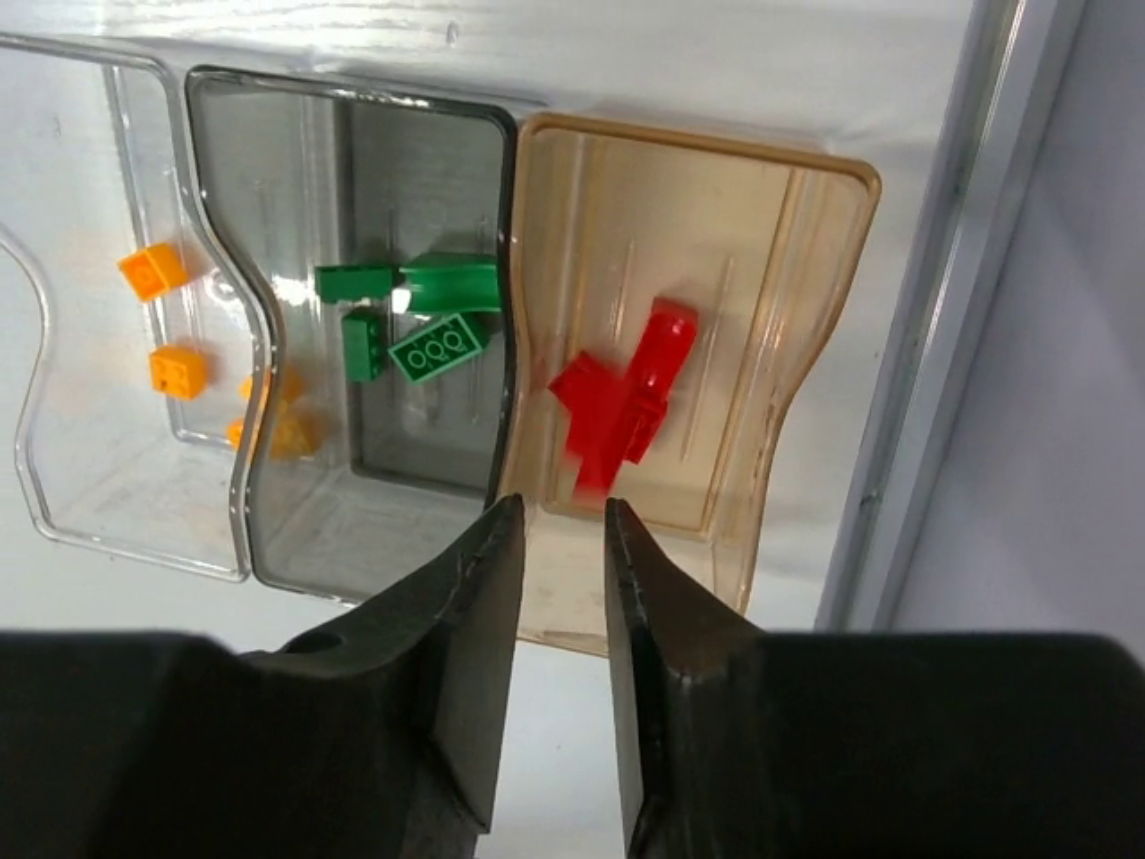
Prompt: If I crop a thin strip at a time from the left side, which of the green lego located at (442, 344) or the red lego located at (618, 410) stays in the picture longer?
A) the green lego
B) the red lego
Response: B

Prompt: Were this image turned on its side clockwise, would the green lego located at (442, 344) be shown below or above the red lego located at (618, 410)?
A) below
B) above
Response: B

